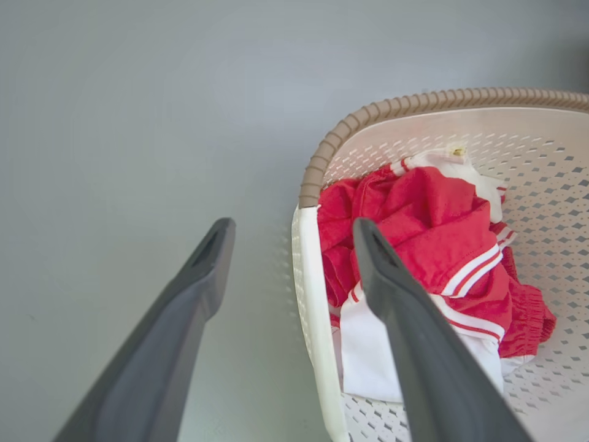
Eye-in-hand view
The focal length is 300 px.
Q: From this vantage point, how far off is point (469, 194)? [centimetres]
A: 25.5 centimetres
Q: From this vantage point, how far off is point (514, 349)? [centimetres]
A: 25.9 centimetres
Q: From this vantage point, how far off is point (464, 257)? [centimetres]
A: 23.6 centimetres
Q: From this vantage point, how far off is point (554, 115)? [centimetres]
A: 21.6 centimetres
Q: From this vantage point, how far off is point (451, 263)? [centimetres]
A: 23.5 centimetres
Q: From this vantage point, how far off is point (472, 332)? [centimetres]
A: 23.7 centimetres
